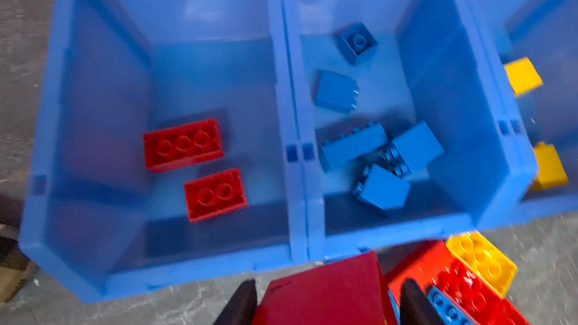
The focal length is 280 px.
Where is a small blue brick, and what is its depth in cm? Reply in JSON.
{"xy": [380, 189], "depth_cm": 26.0}
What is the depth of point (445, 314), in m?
0.25
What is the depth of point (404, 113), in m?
0.32
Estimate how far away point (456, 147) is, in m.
0.25
